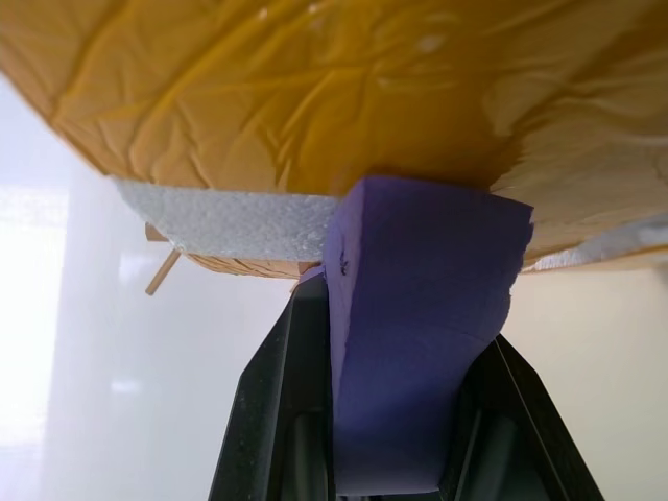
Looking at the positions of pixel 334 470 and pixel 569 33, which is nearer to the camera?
pixel 569 33

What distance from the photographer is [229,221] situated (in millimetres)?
76

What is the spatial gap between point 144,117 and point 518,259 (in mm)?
58

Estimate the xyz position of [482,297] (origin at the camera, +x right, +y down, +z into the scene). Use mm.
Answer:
(22, 7, 61)

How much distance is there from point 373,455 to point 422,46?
0.060 metres

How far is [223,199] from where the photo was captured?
0.229ft

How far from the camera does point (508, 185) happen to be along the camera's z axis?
0.061 m

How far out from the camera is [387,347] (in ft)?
0.199

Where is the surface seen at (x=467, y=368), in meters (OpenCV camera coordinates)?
(0.021, 0.018, 0.064)

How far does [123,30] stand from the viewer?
1.75 inches

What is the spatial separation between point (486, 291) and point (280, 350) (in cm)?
3.4

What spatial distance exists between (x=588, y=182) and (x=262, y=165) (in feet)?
0.163

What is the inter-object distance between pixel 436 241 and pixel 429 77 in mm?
22

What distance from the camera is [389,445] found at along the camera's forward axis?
0.217 feet

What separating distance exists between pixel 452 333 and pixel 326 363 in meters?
0.020

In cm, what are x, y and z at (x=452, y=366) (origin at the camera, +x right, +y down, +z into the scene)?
(1.8, 1.8, 6.3)

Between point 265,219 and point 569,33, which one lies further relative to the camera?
point 265,219

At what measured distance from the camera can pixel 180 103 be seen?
0.054m

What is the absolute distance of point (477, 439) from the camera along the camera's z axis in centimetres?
6.4

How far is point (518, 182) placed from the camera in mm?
60
